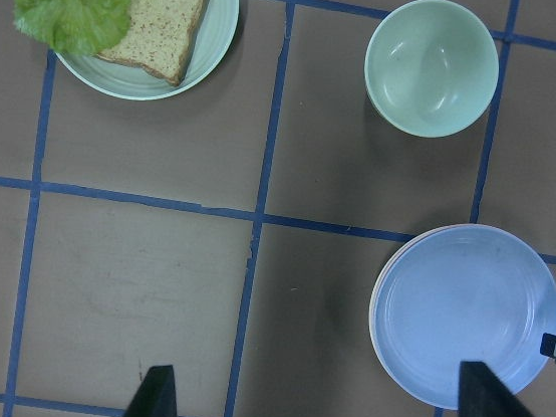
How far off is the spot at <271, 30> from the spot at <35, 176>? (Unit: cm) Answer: 29.7 cm
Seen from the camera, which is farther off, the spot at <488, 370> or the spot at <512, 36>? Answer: the spot at <512, 36>
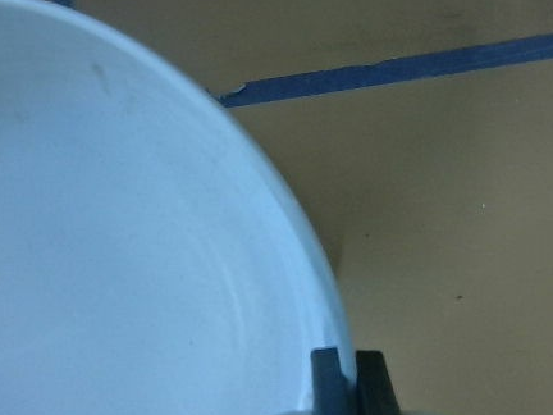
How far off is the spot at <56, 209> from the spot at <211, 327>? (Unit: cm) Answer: 6.2 cm
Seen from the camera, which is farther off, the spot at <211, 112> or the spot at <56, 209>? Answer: the spot at <56, 209>
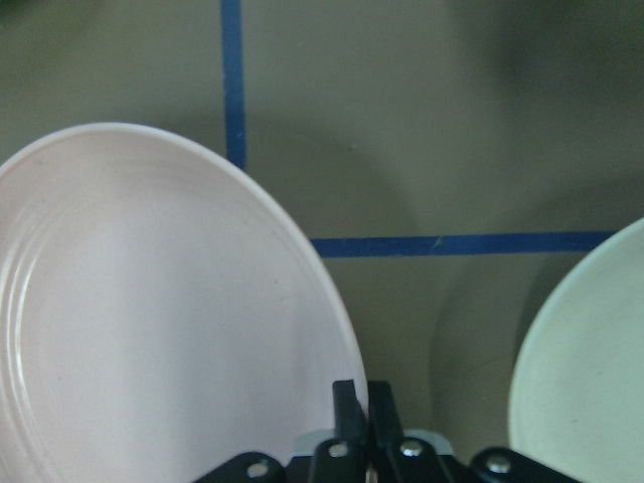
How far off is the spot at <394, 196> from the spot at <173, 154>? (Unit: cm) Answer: 11.3 cm
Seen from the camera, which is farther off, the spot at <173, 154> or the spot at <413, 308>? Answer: the spot at <413, 308>
